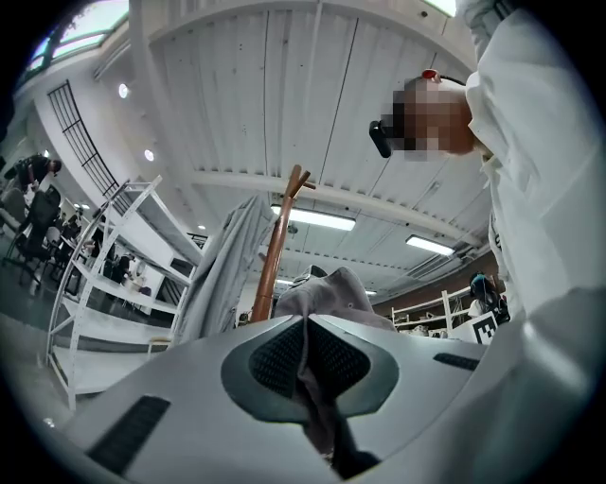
Input: dist the spot at (x=432, y=267) to the spot at (x=374, y=211) in feet? Round it. Answer in a sentence.
Output: As the crow flies, the spot at (x=432, y=267) to the spot at (x=374, y=211) is 10 ft.
Input: How far off is the spot at (x=190, y=147) from whoever took this picture in feet? Round it. Answer in a sentence.
Output: As far as I can tell, the spot at (x=190, y=147) is 5 ft from the camera.
Input: I wonder if the spot at (x=432, y=267) is further away from the camera than the spot at (x=185, y=170).
Output: yes
Input: Which is nearer to us in this shot, the spot at (x=433, y=275) or the spot at (x=374, y=211)? Answer in a sentence.
Output: Between the spot at (x=374, y=211) and the spot at (x=433, y=275), the nearer to the camera turns out to be the spot at (x=374, y=211).
Input: So how far away from us is the spot at (x=391, y=196) in this picture in feet? Round it. Answer in a sentence.
Output: The spot at (x=391, y=196) has a depth from the camera of 6 ft.
Input: Please tell me the depth of the spot at (x=374, y=206) as seen from the camera. [feet] Round it. Answer in a sentence.
Output: From the lens, the spot at (x=374, y=206) is about 6 ft away.
